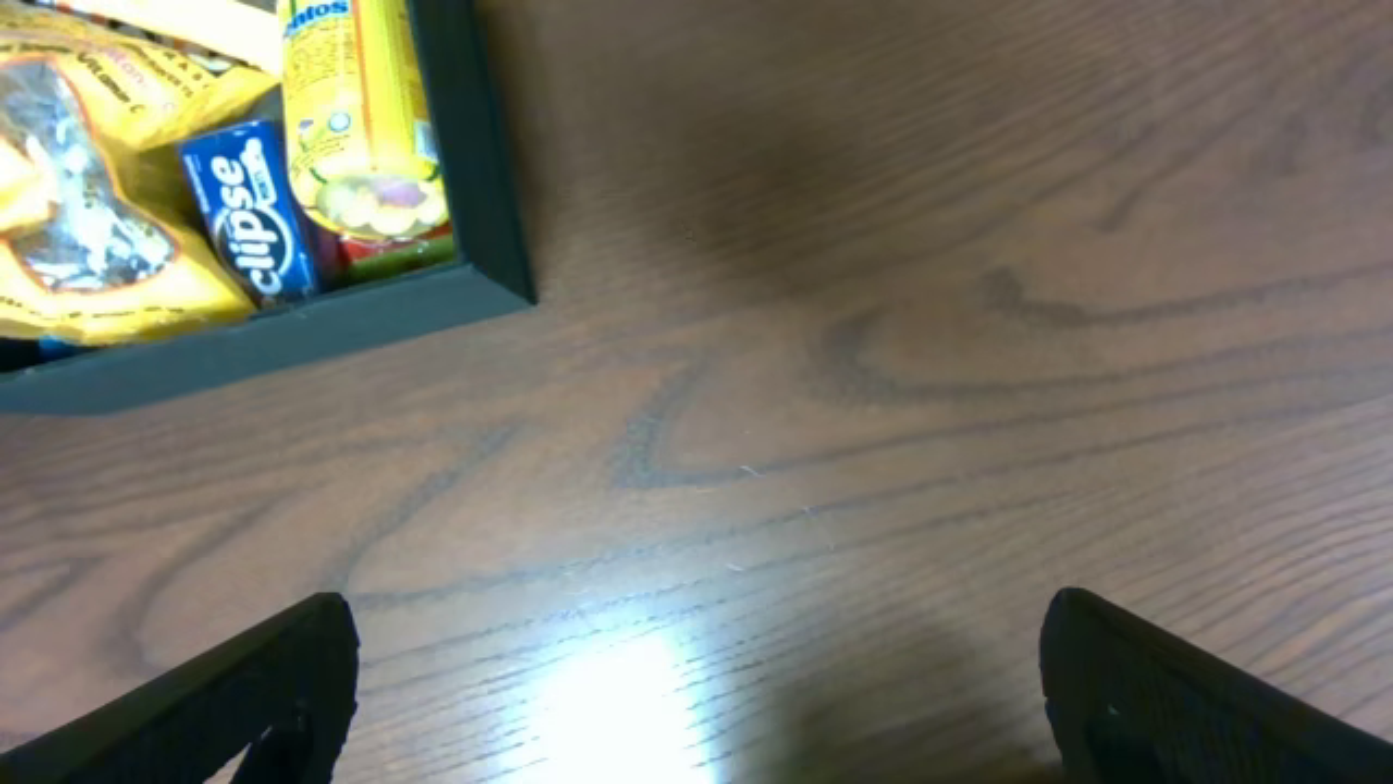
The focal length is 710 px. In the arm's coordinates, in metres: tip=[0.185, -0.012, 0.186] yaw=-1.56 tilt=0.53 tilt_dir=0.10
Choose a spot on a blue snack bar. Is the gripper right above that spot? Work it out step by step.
Blue snack bar: pixel (233, 155)
Going straight down, the gripper lands at: (717, 519)
Offset right in the picture ≈ -0.175 m
Offset up in the picture ≈ 0.132 m
Picture right, in the arm's axes = (cos(yaw), sin(yaw)) = (cos(-1.56), sin(-1.56)) = (0.011, -1.000)
Picture up, in the arm's axes = (-sin(yaw), cos(yaw)) = (1.000, 0.011)
Move = offset right × picture right + offset up × picture up = -0.175 × (0.011, -1.000) + 0.132 × (1.000, 0.011) = (0.130, 0.176) m
Target = tip + move = (0.185, -0.012) + (0.130, 0.176) = (0.315, 0.164) m
Distance to move = √(0.130² + 0.176²) = 0.219 m
Lined up (within 0.02 m)? 0.219 ≥ 0.02, so no
